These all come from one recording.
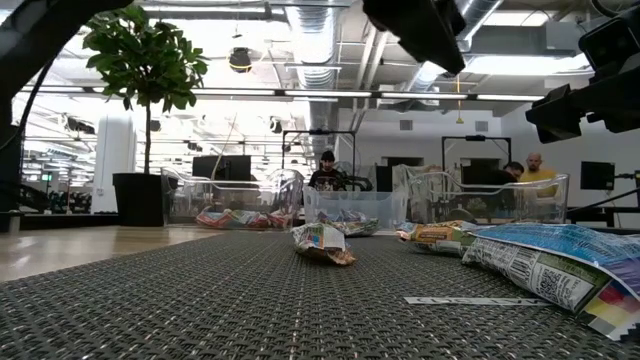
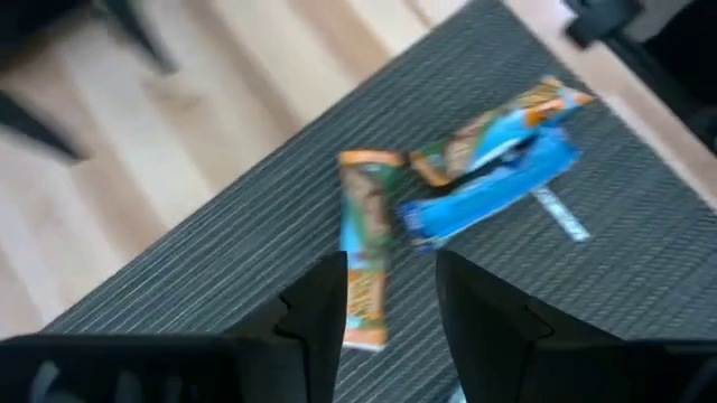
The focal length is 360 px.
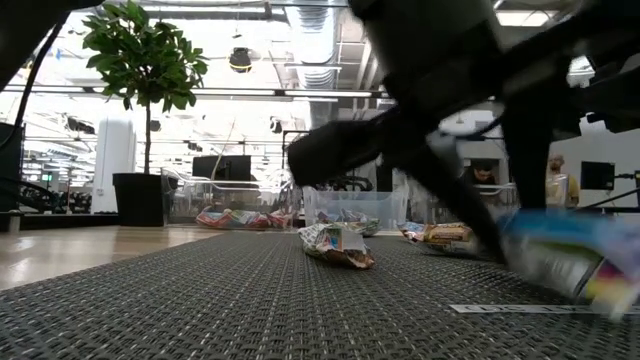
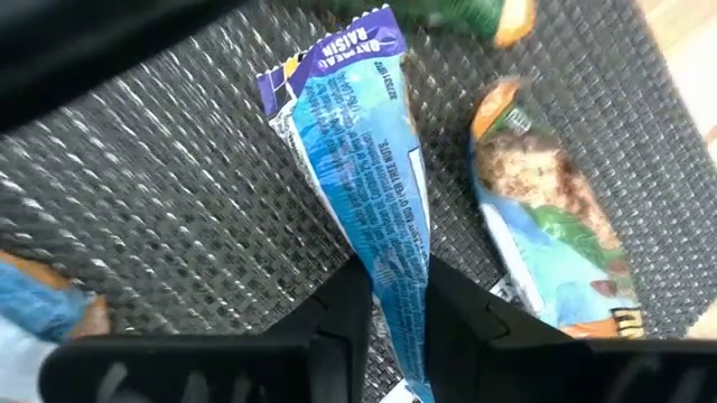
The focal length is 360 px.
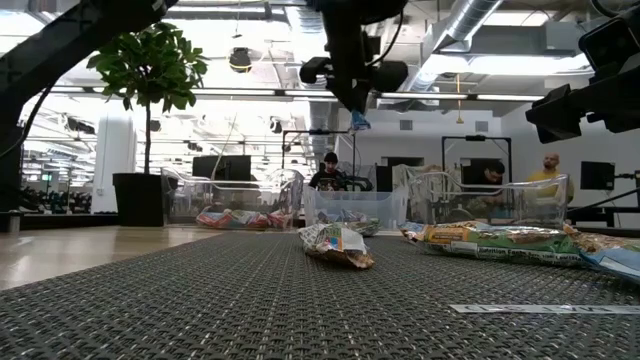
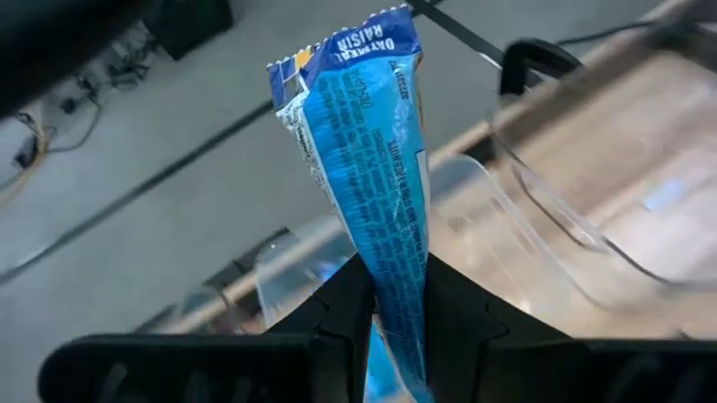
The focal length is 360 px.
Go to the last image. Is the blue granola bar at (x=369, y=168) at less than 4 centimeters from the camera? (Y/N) N
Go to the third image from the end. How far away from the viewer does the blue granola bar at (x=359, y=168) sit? approximately 7.8 centimeters
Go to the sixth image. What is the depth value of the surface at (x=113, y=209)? approximately 175.3 centimeters
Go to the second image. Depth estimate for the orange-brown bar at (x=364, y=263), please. approximately 23.6 centimeters
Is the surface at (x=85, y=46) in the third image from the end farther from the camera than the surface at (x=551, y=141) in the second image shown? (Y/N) N
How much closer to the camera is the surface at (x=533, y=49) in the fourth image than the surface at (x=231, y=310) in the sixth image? 22.6 centimeters
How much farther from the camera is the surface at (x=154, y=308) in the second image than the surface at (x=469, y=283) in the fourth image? 17.4 centimeters
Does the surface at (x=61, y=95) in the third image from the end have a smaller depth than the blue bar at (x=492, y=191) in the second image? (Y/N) Y
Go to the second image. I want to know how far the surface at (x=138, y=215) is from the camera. approximately 26.7 centimeters
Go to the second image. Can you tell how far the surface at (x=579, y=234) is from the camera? approximately 25.7 centimeters
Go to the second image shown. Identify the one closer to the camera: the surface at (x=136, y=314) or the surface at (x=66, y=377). the surface at (x=66, y=377)
